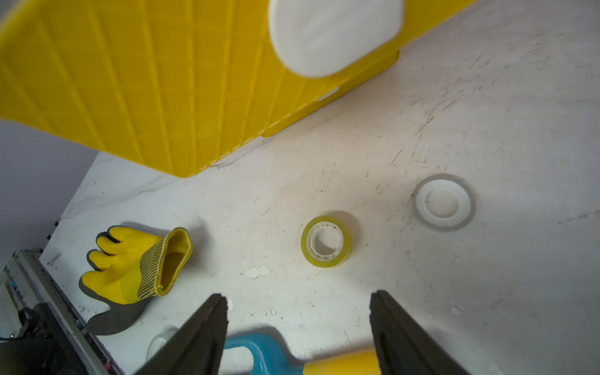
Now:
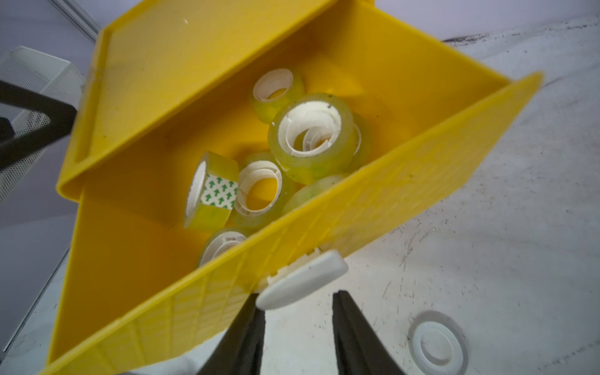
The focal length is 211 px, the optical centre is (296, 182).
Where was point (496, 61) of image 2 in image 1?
out of view
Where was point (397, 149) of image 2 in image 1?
moved
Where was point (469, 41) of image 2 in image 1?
out of view
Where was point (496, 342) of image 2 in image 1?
[512, 200]
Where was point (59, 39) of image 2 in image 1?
out of view
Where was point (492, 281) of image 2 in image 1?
[524, 143]
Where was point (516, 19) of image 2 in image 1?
out of view
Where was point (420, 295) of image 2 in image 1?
[434, 160]
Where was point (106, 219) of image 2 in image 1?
out of view
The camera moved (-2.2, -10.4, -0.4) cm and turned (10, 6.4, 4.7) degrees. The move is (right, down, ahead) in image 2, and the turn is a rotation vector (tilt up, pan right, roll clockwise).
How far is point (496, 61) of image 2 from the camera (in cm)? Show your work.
Match in image 1: out of view, so can't triangulate
Depth by eye ≈ 31.0 cm
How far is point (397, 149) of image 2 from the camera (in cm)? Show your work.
Match in image 1: it moved, so can't triangulate
Depth by eye ≈ 6.2 cm
